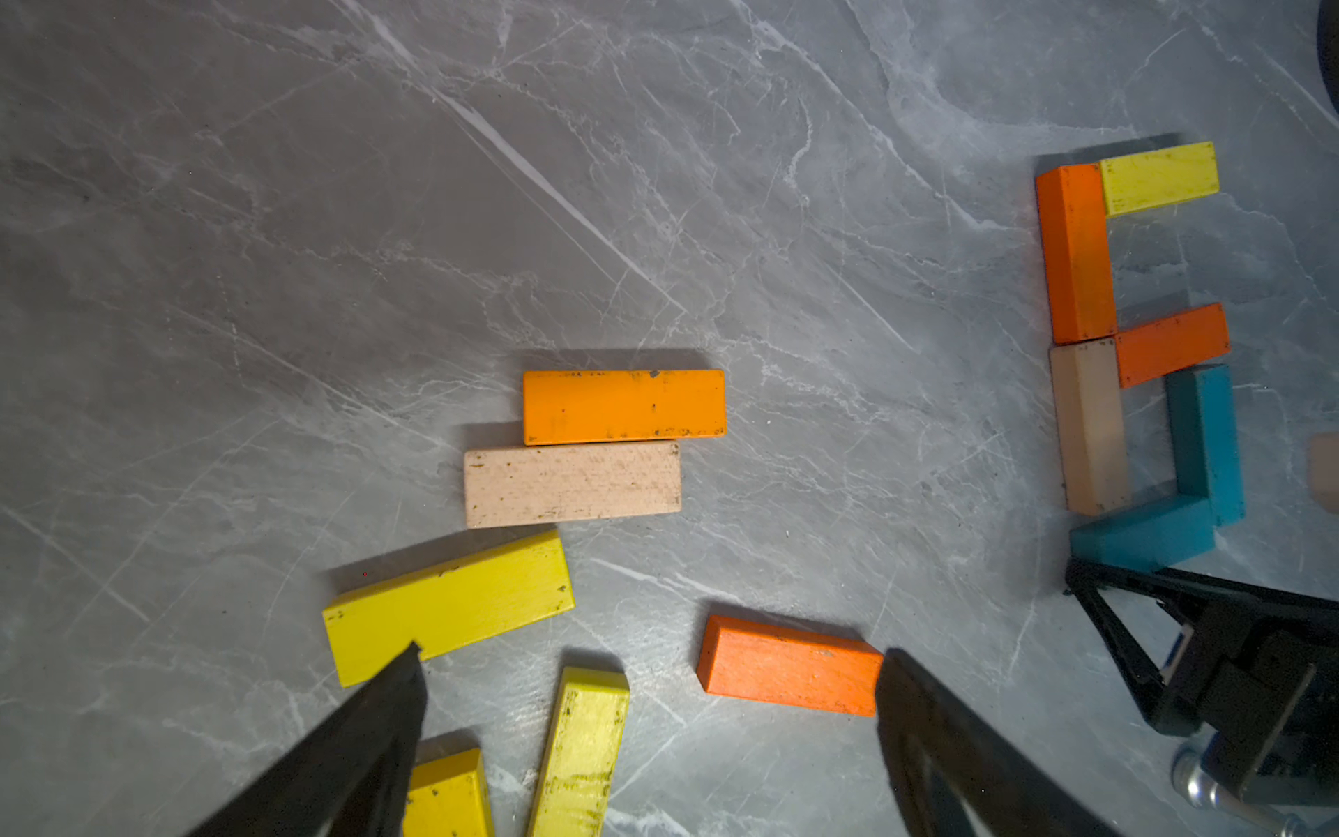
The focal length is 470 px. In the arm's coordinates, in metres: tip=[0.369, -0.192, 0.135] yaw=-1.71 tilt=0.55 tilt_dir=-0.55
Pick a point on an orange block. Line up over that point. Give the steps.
Orange block: at (764, 664)
Where the gripper would land: (591, 540)
Gap right in the picture: about 0.077 m
Gap up in the picture: about -0.053 m
Picture right, in the arm's axes = (cos(yaw), sin(yaw)) = (cos(-1.71), sin(-1.71)) = (-0.139, -0.990)
Picture up, in the arm's axes = (-sin(yaw), cos(yaw)) = (0.990, -0.139)
Move = gap right * picture right + gap up * picture up = 0.077 * (-0.139, -0.990) + (-0.053) * (0.990, -0.139) = (-0.063, -0.069) m
New position = tip + move = (0.369, -0.192) + (-0.063, -0.069) = (0.306, -0.261) m
Distance to move = sqrt((-0.063)^2 + (-0.069)^2) = 0.093 m
Lined up to begin with (within 0.02 m)? 0.093 >= 0.02, so no
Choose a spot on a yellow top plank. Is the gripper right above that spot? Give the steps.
Yellow top plank: at (467, 600)
Where the gripper would land: (591, 540)
Gap right in the picture: about -0.050 m
Gap up in the picture: about -0.016 m
Picture right, in the arm's axes = (cos(yaw), sin(yaw)) = (cos(-1.71), sin(-1.71)) = (-0.139, -0.990)
Picture up, in the arm's axes = (-sin(yaw), cos(yaw)) = (0.990, -0.139)
Move = gap right * picture right + gap up * picture up = -0.050 * (-0.139, -0.990) + (-0.016) * (0.990, -0.139) = (-0.009, 0.052) m
New position = tip + move = (0.369, -0.192) + (-0.009, 0.052) = (0.360, -0.140) m
Distance to move = sqrt((-0.009)^2 + 0.052^2) = 0.053 m
Lined up (within 0.02 m)? 0.053 >= 0.02, so no
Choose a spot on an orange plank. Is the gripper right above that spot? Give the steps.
Orange plank: at (1178, 341)
Where the gripper would land: (591, 540)
Gap right in the picture: about 0.337 m
Gap up in the picture: about 0.095 m
Picture right, in the arm's axes = (cos(yaw), sin(yaw)) = (cos(-1.71), sin(-1.71)) = (-0.139, -0.990)
Picture up, in the arm's axes = (-sin(yaw), cos(yaw)) = (0.990, -0.139)
Move = gap right * picture right + gap up * picture up = 0.337 * (-0.139, -0.990) + 0.095 * (0.990, -0.139) = (0.047, -0.347) m
New position = tip + move = (0.369, -0.192) + (0.047, -0.347) = (0.416, -0.539) m
Distance to move = sqrt(0.047^2 + (-0.347)^2) = 0.350 m
Lined up (within 0.02 m)? 0.350 >= 0.02, so no
